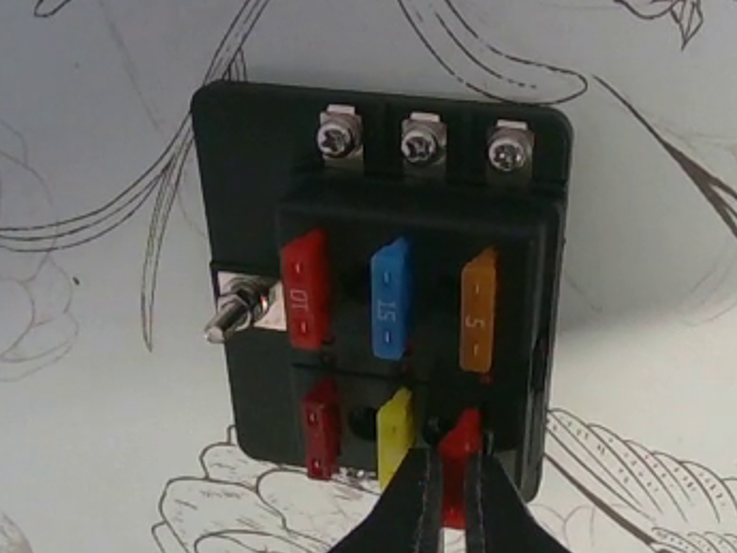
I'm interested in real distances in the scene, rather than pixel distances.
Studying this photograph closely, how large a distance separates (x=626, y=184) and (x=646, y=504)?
73 millimetres

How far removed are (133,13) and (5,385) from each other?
106 millimetres

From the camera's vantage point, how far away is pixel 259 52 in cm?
15.9

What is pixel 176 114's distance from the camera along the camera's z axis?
0.560 feet

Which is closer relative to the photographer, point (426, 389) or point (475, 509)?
point (475, 509)

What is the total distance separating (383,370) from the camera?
0.504 feet

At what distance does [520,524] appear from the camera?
10.0 centimetres

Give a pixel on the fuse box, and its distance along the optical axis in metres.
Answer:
(391, 291), 0.140 metres

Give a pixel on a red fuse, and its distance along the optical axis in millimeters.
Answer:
[453,485], 119 millimeters

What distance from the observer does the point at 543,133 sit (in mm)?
142

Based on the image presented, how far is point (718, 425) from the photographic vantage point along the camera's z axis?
159 millimetres

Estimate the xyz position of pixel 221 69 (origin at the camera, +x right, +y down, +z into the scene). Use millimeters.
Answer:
(-27, -38, 163)

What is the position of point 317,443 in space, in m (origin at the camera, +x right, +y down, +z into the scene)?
(-0.010, 0.032, 0.162)

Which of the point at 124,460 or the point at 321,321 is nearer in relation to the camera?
the point at 321,321

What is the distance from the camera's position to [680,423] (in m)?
0.16

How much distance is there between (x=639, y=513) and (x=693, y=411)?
1.16 inches

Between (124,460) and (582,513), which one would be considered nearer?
(582,513)

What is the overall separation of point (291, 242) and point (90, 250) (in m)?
0.07

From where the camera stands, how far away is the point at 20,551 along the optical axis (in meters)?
0.25
